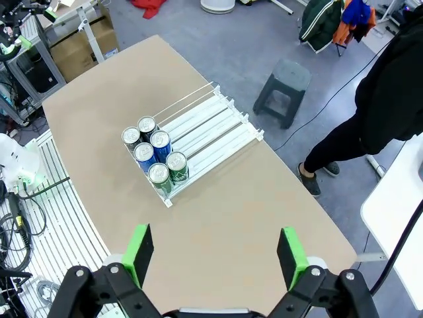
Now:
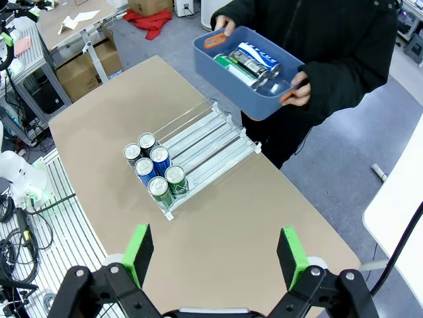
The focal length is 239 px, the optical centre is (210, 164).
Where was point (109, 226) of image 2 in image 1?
[105, 213]
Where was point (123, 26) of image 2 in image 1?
[121, 4]
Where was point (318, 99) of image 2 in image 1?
moved
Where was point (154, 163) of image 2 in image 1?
[154, 148]
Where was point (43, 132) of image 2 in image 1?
[36, 111]
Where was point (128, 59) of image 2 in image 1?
[124, 38]
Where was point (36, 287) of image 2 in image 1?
[30, 275]
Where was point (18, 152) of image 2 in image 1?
[9, 133]
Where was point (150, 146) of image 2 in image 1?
[150, 130]
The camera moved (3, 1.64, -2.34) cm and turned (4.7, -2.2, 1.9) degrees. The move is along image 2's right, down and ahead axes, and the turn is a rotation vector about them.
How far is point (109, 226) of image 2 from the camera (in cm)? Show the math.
Match in image 1: (105, 213)
Lens distortion: too large to triangulate
Estimated depth ≈ 68.5 cm
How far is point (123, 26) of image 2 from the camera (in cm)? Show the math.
Match in image 1: (121, 4)
Lens distortion: too large to triangulate
Estimated depth ≈ 260.9 cm
